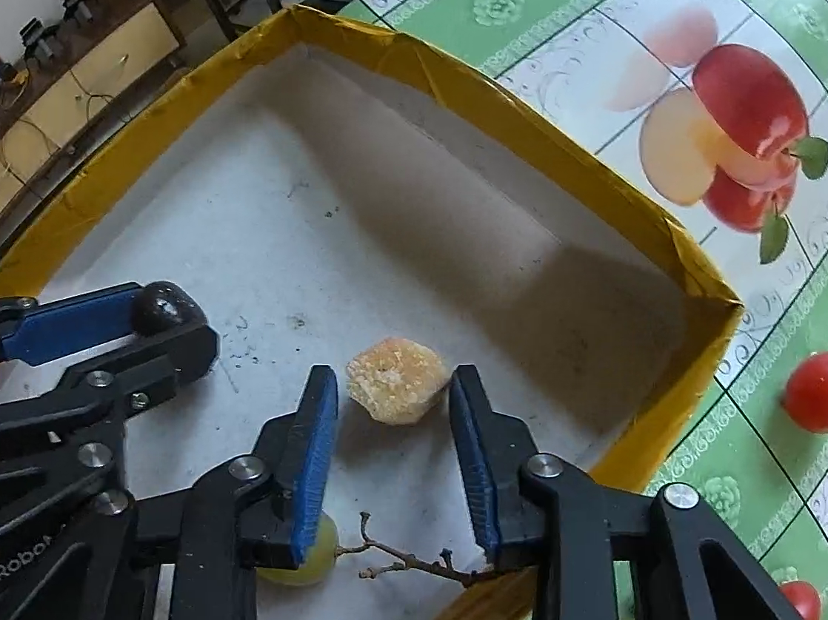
What is the depth value of the green grape?
Estimated at 10.2 cm.
Any idea how wide the beige fruit chunk at [395, 379] is?
Probably around 2.3 cm.
Compute the depth of the beige fruit chunk at [395, 379] in camera coordinates.
That's 11.6 cm.
